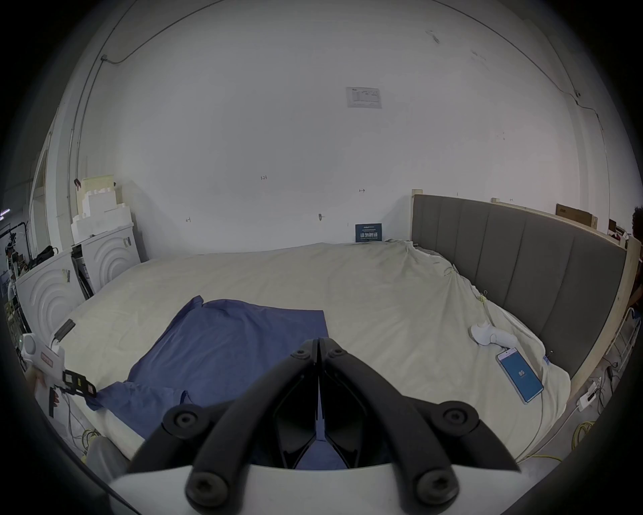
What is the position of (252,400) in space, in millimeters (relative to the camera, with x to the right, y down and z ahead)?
(-24, 49, 51)

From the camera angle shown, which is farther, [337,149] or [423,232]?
[337,149]

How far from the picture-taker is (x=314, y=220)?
119.1cm

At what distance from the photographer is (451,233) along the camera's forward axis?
669mm

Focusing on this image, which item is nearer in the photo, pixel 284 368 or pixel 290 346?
pixel 284 368

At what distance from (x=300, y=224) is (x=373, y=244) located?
18.71 inches

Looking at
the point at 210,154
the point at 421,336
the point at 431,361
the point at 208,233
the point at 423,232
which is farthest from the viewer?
the point at 208,233

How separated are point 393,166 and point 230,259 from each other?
1155mm

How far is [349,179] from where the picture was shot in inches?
43.53

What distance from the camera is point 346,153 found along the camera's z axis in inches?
41.33

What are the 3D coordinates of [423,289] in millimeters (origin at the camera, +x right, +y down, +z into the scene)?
(338, 103, 571)

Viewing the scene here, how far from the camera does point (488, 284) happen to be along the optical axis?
0.452m

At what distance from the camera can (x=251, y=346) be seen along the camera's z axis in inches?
15.99

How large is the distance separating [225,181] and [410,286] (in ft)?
4.001

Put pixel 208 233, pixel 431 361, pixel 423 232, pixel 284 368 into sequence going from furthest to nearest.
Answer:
pixel 208 233 → pixel 423 232 → pixel 431 361 → pixel 284 368

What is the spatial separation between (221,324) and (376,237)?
1041 mm

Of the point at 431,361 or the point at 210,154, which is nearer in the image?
the point at 431,361

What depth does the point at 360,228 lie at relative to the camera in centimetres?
120.6

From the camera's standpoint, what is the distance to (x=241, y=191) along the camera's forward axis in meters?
1.122

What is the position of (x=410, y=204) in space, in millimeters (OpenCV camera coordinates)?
(586, -354, 1147)

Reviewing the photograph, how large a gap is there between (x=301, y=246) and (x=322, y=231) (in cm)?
16.1

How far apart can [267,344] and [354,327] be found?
0.222m

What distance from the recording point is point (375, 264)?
0.809 metres
